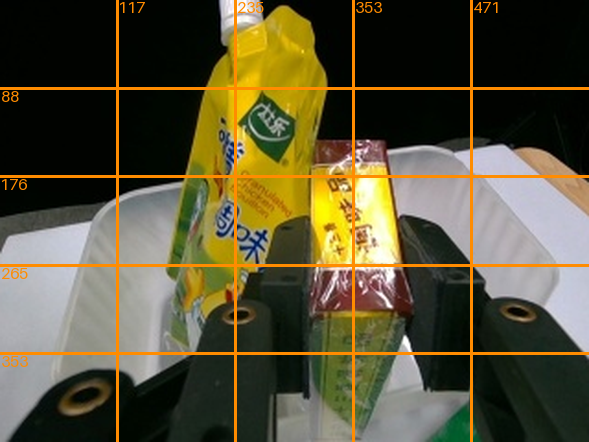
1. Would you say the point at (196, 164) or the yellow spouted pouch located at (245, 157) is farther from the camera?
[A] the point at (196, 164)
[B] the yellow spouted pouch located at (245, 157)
A
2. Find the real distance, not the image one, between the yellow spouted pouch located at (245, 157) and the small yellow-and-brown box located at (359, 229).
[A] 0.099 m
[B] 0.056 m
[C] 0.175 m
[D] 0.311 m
A
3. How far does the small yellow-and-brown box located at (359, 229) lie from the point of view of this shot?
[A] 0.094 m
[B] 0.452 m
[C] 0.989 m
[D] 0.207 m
A
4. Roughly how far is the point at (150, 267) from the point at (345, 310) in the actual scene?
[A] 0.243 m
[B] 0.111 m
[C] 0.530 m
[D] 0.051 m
A
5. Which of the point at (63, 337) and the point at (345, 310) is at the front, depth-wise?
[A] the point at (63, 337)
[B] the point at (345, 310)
B
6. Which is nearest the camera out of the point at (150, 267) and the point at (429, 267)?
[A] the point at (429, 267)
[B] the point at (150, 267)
A
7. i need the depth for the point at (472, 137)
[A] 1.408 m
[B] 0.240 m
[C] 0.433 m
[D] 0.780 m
A
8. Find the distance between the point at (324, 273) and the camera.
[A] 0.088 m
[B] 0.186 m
A
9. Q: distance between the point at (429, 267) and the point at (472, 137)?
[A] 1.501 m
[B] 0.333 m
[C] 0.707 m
A
